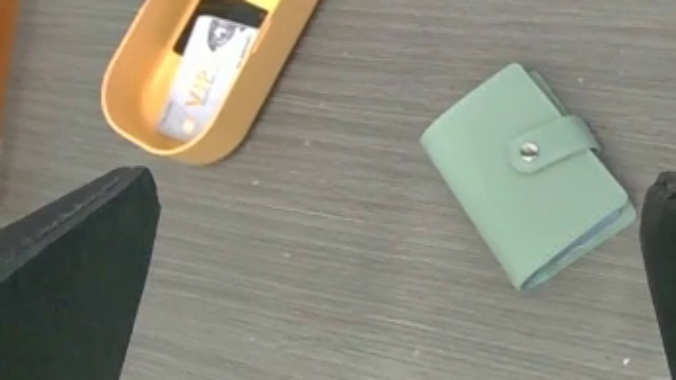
> Relative to the photo, should the card holder @ (x=513, y=149) be pushed down or up so it arrives at the white card @ (x=221, y=38)?
up
> With the white card @ (x=221, y=38) as the goal, is the required motion of the card holder @ (x=513, y=149) to the left or to the right in the image?
left
> Is the card holder @ (x=513, y=149) narrower than a width of 5 centimetres? (yes/no)
no
